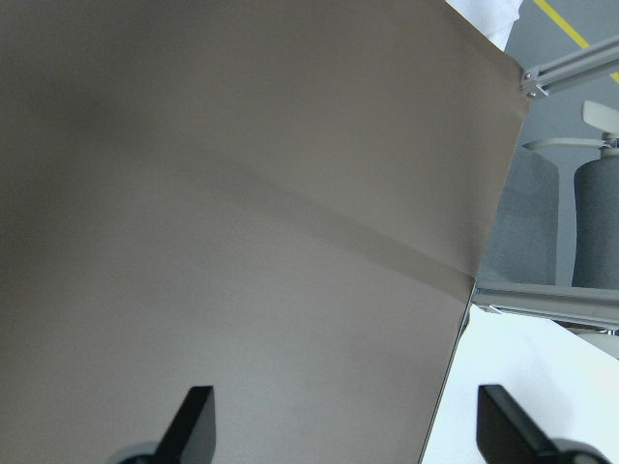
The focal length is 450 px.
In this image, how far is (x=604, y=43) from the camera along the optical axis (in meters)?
0.52

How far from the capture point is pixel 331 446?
1.529 feet

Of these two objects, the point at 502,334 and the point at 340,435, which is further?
the point at 502,334

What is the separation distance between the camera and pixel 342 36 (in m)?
0.51

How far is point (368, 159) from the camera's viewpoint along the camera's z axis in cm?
51.2

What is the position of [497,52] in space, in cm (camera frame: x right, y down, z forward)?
(26.3, -25.0, 62.8)

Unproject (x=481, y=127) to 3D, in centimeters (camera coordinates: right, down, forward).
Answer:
(22.8, -13.8, 59.7)

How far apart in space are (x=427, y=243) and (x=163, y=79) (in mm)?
340

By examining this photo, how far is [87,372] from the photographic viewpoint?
1.212ft

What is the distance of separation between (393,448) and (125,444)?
0.28 meters

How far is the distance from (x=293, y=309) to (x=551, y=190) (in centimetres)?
96.8

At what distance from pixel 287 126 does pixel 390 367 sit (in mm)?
291

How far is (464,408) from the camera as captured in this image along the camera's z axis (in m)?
0.57

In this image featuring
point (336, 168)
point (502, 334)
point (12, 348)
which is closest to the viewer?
point (12, 348)

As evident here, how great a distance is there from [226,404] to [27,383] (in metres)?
0.17

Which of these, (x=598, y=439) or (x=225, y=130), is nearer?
(x=225, y=130)

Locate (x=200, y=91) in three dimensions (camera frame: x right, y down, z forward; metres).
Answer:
(-0.107, -0.135, 0.434)

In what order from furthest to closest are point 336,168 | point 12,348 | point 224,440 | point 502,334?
point 502,334 > point 336,168 > point 224,440 > point 12,348

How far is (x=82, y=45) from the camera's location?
39.2cm

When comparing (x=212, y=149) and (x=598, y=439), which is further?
(x=598, y=439)

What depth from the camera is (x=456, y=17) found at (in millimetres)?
599

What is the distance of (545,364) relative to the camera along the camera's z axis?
642 mm

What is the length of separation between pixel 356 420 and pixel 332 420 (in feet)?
0.10
